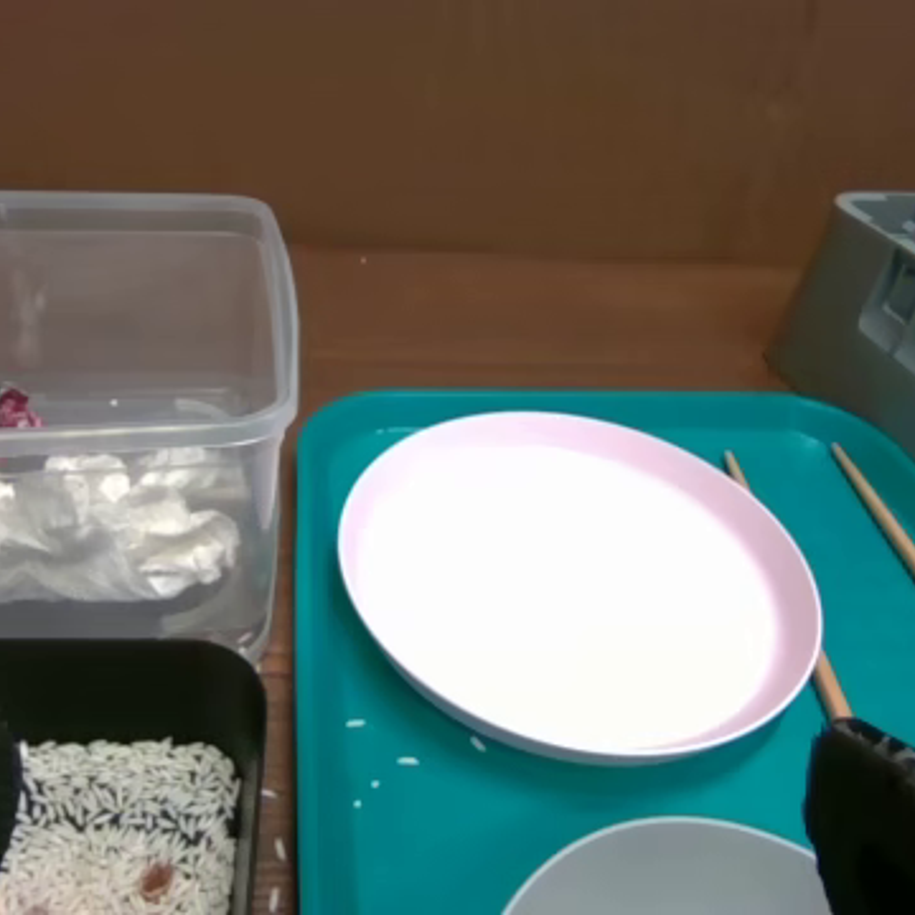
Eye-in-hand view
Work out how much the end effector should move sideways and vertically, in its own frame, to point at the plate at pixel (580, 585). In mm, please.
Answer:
66 right and 119 down
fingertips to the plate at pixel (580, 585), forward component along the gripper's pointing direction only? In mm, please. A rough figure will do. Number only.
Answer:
206
